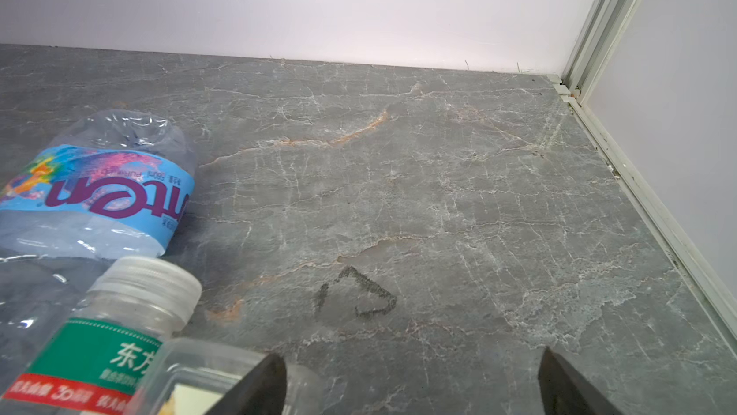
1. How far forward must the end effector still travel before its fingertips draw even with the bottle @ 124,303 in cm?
Around 3.9 cm forward.
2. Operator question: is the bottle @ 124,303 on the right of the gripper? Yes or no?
No
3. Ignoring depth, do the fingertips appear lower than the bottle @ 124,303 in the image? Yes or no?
Yes.
